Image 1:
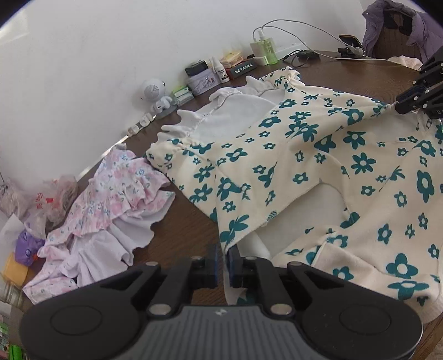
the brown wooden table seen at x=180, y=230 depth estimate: 0.24 m
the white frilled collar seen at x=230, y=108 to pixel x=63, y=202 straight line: 0.53 m
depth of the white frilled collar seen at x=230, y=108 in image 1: 0.36 m
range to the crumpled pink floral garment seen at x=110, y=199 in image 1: 0.30 m
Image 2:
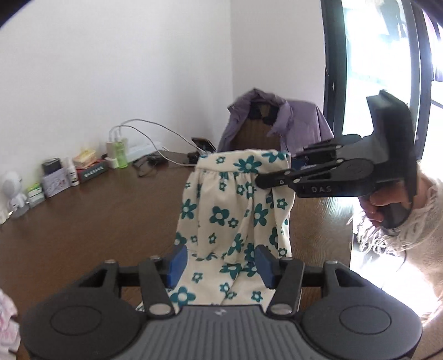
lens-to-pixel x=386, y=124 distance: 0.12 m
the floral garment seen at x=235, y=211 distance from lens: 0.25 m
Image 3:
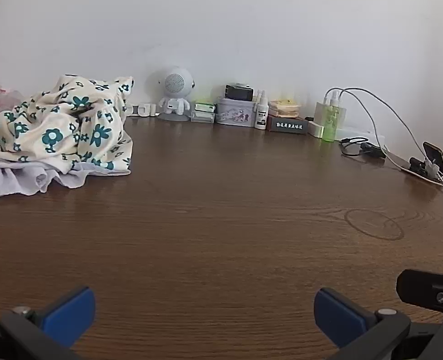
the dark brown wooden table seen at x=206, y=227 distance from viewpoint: 0.32 m
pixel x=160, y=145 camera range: 0.58 m
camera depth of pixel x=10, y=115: 0.43 m
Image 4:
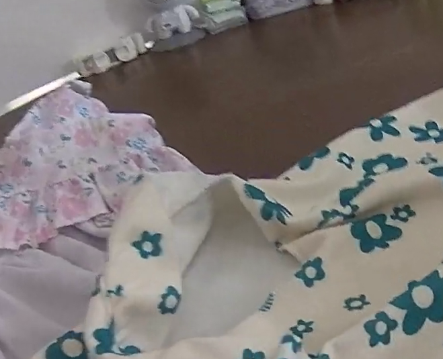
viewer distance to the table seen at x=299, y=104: 0.43 m
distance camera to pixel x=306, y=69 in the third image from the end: 0.95 m
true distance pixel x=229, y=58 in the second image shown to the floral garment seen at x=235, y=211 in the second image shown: 1.24 m
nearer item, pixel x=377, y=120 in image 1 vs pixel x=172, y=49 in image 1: pixel x=377, y=120 in image 1
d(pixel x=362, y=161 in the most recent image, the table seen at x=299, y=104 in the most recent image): 0.12 m
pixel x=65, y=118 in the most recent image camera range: 0.47 m
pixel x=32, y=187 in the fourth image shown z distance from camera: 0.36 m
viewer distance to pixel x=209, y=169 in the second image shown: 0.27 m
